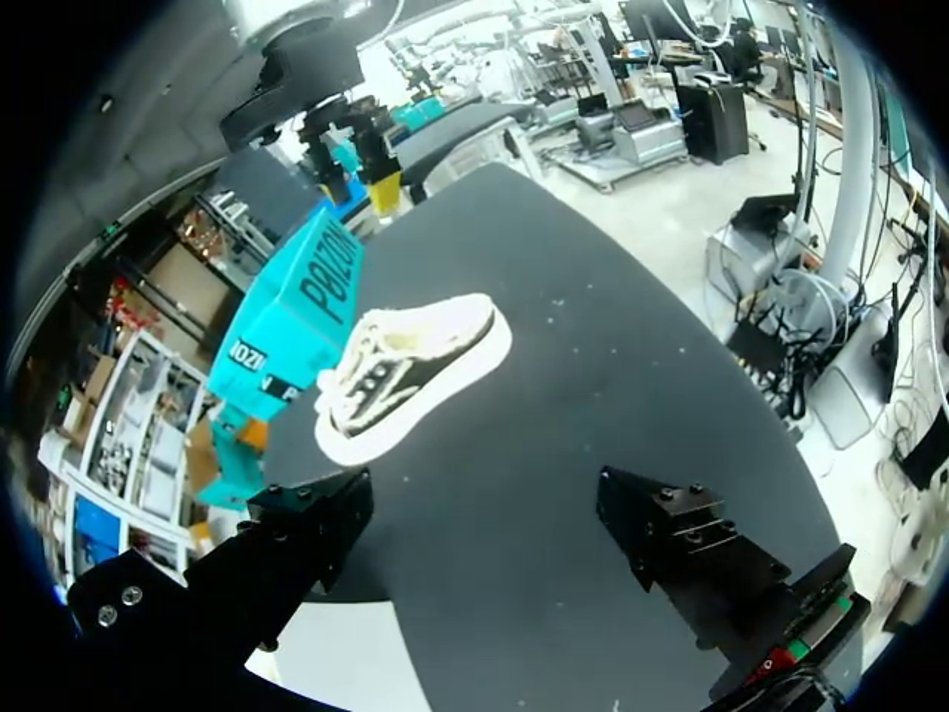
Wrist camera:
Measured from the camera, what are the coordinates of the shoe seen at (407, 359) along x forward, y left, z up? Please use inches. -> [10.5, 2.6, 0.2]
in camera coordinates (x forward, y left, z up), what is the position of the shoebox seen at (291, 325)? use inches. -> [15.7, 11.2, 2.3]
